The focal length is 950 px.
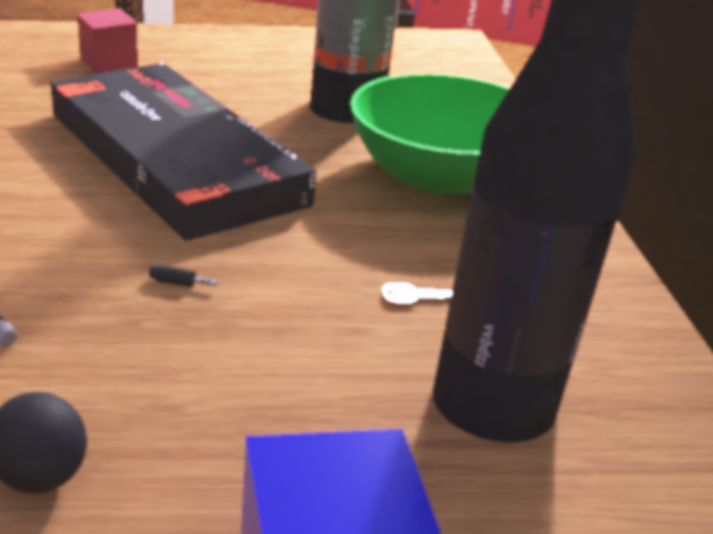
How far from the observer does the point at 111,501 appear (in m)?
0.387

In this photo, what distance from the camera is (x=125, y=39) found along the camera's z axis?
0.784 metres

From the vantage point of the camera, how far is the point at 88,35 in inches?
30.56

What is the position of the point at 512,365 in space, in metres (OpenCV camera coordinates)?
(0.067, 0.043, 0.424)

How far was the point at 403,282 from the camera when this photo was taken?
556 mm

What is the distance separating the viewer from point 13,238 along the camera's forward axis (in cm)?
55.4

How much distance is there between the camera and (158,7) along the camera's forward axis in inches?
99.37

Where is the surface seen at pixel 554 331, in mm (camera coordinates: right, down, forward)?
(83, 28, 416)

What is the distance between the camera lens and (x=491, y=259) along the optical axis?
405 mm

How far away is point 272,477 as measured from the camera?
1.078 feet

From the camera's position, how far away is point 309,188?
612 millimetres
